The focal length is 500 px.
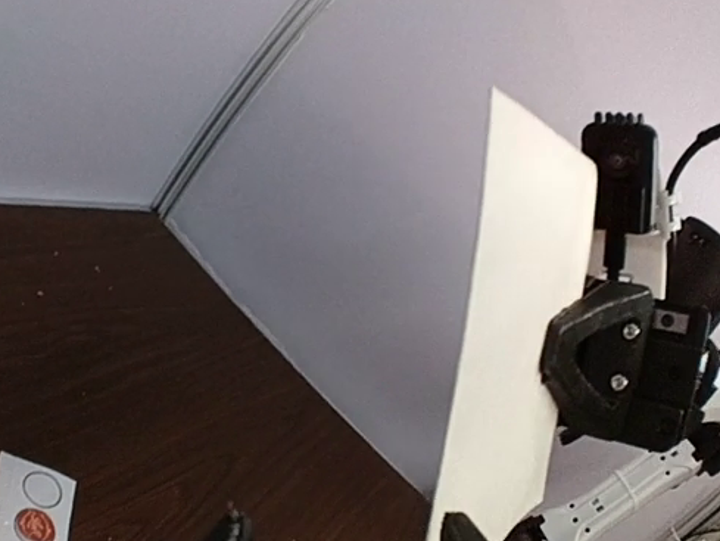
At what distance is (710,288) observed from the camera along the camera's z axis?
0.24 m

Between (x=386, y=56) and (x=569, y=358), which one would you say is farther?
(x=386, y=56)

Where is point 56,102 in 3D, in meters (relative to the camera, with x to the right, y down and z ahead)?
(-0.382, -0.215, 0.523)

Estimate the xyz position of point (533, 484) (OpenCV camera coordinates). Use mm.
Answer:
(61, 74, 155)

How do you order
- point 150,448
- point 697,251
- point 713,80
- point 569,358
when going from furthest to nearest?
1. point 713,80
2. point 150,448
3. point 697,251
4. point 569,358

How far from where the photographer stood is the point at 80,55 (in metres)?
0.50

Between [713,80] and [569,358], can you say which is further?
[713,80]

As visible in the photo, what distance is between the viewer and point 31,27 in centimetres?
42.1

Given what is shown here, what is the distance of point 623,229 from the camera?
0.20 metres

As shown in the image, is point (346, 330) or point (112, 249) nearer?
point (112, 249)

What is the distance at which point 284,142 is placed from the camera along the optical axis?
78.9 centimetres

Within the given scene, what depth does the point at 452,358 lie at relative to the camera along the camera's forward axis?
709mm

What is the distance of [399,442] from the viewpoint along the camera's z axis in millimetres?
737

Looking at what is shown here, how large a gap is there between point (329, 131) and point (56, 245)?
43.9 centimetres

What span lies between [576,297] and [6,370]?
44.3cm

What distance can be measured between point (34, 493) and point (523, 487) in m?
0.34

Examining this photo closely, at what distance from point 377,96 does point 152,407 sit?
546mm

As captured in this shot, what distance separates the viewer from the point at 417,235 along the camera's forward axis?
72.2cm

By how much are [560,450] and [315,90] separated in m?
0.67

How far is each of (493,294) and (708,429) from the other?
50.8 cm

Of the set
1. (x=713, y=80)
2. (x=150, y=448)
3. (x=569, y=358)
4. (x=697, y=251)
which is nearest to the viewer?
(x=569, y=358)

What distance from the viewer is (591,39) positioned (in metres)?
0.63

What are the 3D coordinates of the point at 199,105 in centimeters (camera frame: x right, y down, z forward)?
(-26.3, -27.3, 76.0)
